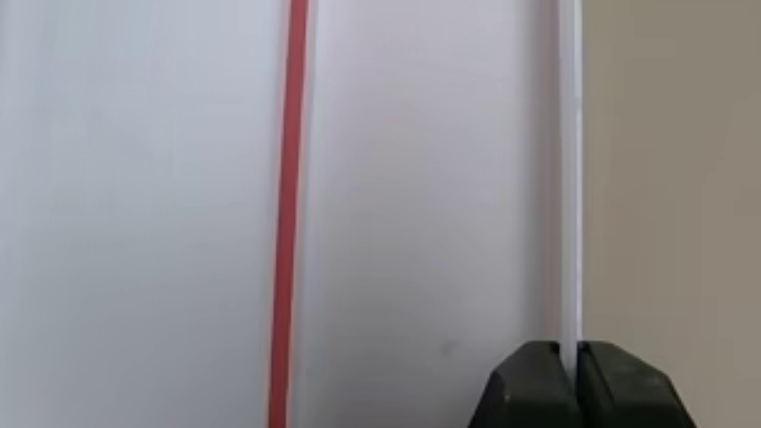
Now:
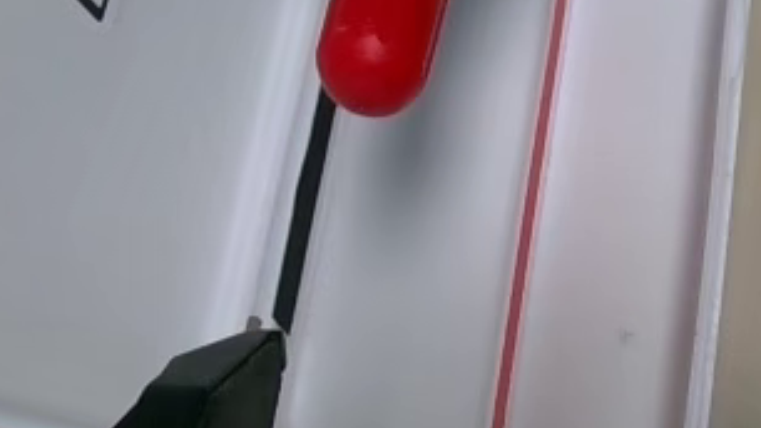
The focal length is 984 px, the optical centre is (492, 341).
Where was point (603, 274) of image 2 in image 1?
[412, 258]
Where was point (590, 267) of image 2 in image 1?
[392, 248]
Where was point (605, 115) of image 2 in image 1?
[392, 19]
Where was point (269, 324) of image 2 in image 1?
out of view
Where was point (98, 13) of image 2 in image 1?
out of view
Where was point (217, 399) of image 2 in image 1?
on the gripper
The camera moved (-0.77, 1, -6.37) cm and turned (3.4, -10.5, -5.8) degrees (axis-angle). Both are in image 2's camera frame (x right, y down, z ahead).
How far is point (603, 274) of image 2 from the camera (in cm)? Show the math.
In image 1: (412, 258)
Lens distortion: small
With the camera's turn undone = (412, 258) rotated by (-3.4, 10.5, 5.8) degrees = (598, 318)
Shift in y = 318 - 274 = 44 px
Pixels from centre = 318 - 341 = -23 px
Depth = (focal length * move down - pixels from centre * move ahead) / shift = (984 * 1 - (-23) * (-6.37)) / 44 = (984 - 146.51) / 44 = 837.49 / 44 = 19.0 cm
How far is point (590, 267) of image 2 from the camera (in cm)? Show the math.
In image 1: (392, 248)
Lens distortion: small
With the camera's turn undone = (392, 248) rotated by (-3.4, 10.5, 5.8) degrees = (580, 306)
Shift in y = 306 - 267 = 39 px
Pixels from centre = 306 - 341 = -35 px
Depth = (focal length * move down - pixels from centre * move ahead) / shift = (984 * 1 - (-35) * (-6.37)) / 39 = (984 - 222.95) / 39 = 761.05 / 39 = 19.5 cm
